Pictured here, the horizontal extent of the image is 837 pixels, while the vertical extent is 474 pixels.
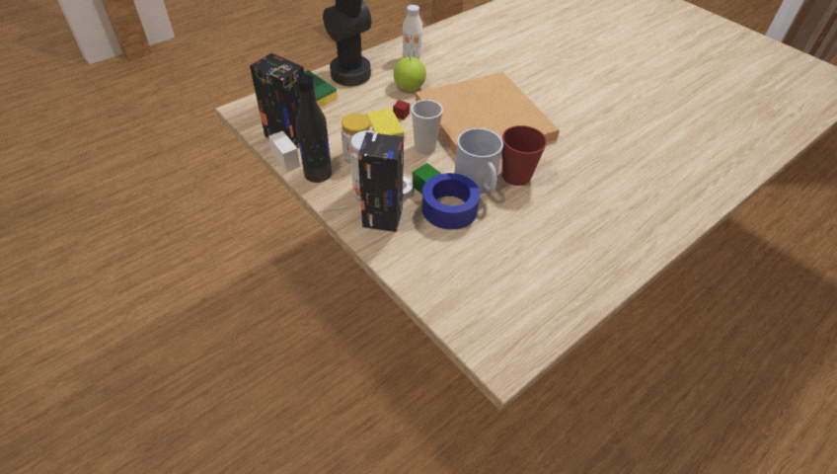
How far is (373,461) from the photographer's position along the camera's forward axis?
155.4 centimetres

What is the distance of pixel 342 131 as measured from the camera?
46.63 inches

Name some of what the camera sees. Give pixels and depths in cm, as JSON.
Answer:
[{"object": "cup", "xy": [518, 162], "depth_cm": 114.4}]

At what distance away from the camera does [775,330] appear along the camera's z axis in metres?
1.886

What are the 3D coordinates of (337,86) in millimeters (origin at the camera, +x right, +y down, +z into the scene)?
(-207, -382, 1428)

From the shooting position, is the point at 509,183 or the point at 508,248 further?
the point at 509,183

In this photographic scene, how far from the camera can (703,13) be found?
5.770 ft

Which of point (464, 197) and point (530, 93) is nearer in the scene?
point (464, 197)

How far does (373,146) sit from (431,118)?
23.7cm

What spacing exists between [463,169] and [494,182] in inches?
2.87

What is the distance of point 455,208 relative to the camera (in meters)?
1.083

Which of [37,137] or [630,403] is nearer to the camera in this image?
[630,403]

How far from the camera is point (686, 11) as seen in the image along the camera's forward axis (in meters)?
1.764

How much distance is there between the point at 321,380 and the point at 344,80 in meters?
0.887

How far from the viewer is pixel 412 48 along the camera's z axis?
1.467m

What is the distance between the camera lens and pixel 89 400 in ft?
5.397

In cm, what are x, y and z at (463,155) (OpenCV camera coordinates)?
(9.0, -16.3, 112.4)

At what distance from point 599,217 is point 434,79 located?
58.6 cm
